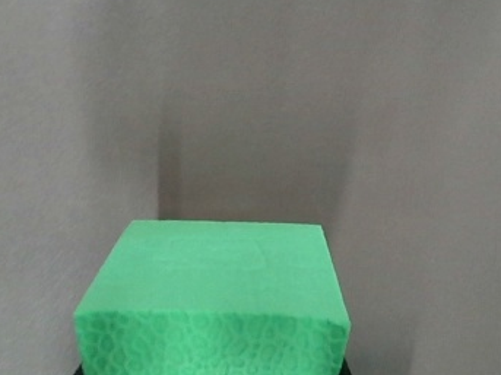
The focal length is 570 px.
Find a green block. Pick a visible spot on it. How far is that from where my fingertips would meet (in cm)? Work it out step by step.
Where the fingertips would meet: pixel (217, 355), depth ≈ 16.4 cm
Green block: pixel (213, 323), depth ≈ 11.9 cm
Forward = object depth − fingertip depth = 11.9 − 16.4 = -4.5 cm
Right of the fingertips ≈ 0.2 cm
Down from the fingertips ≈ -2.3 cm
Total distance = √(forward² + right² + down²) = √((-4.5)² + 0.2² + (-2.3)²) = 5.1 cm
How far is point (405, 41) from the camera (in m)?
0.21
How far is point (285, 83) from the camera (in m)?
0.20
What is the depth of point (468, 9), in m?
0.21
